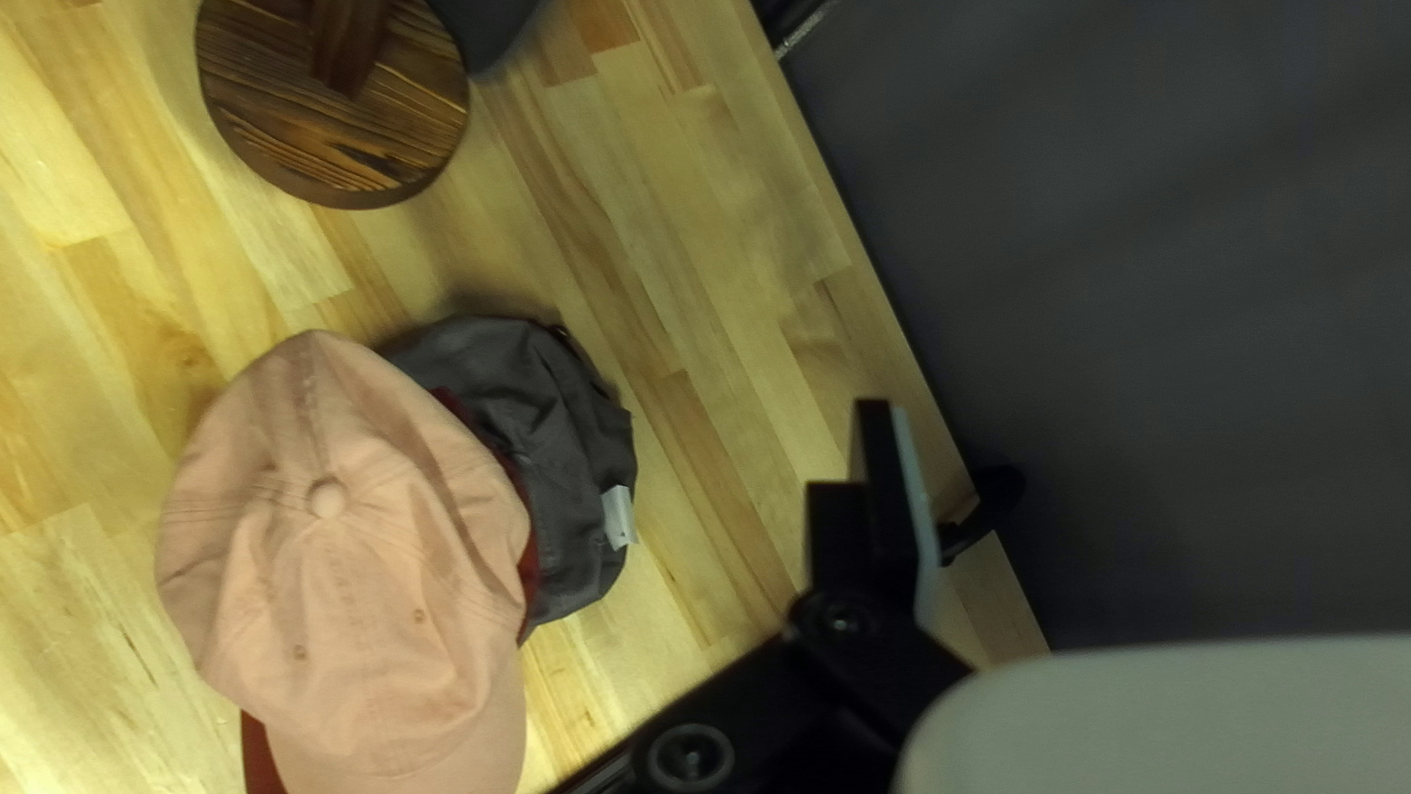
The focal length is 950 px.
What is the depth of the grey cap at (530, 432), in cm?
57.9
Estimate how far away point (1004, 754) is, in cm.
7.0
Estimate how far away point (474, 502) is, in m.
0.47
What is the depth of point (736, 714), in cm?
9.8
